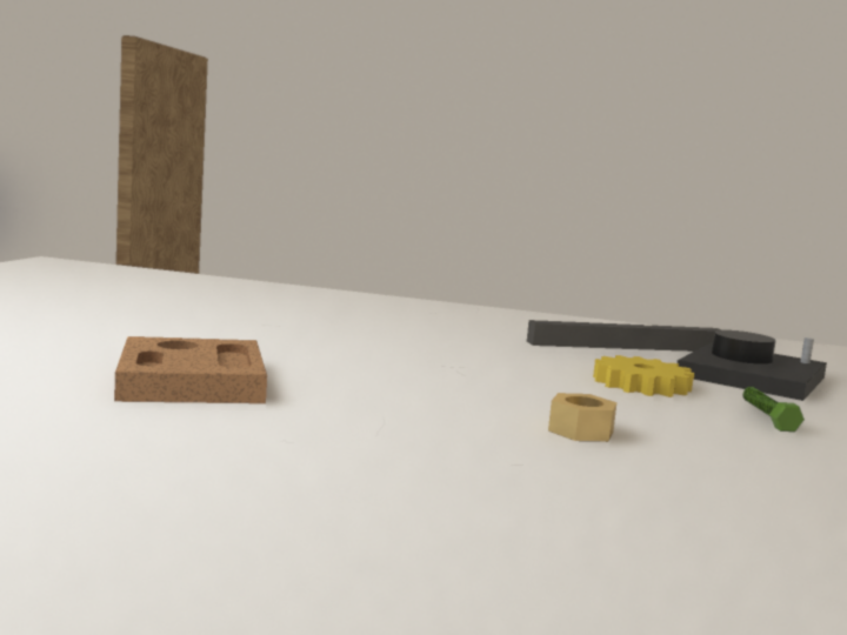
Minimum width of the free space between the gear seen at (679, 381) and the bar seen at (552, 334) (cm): 6.3 centimetres
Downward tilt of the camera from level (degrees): 10°
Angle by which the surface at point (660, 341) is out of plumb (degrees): 0°
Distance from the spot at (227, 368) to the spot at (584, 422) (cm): 15.3 centimetres
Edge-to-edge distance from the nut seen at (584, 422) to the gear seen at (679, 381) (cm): 7.1 centimetres
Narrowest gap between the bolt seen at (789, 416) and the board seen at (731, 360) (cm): 3.5 centimetres
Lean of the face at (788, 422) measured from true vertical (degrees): 0°
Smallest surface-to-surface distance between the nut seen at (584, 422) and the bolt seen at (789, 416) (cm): 8.2 centimetres
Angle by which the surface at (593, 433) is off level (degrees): 90°
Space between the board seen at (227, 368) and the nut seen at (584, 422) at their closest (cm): 12.1 centimetres
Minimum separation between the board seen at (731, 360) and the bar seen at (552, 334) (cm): 1.5 centimetres
